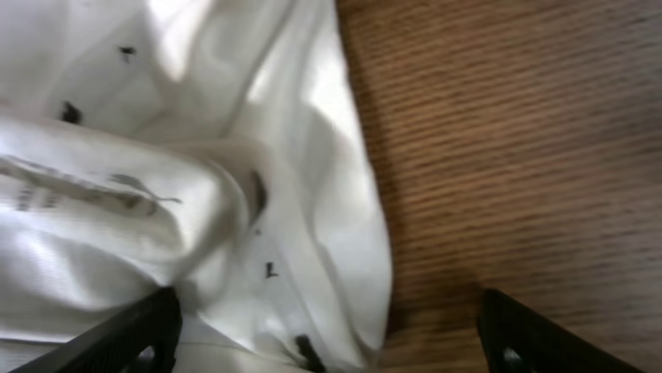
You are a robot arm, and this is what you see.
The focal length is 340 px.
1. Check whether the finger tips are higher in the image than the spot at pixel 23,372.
Yes.
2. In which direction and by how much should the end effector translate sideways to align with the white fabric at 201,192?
3.2 cm left.
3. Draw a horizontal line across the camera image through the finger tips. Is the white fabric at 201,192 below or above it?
Above.
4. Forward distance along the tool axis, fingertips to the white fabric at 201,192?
About 0.5 cm.
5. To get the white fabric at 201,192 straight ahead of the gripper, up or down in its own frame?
Up.
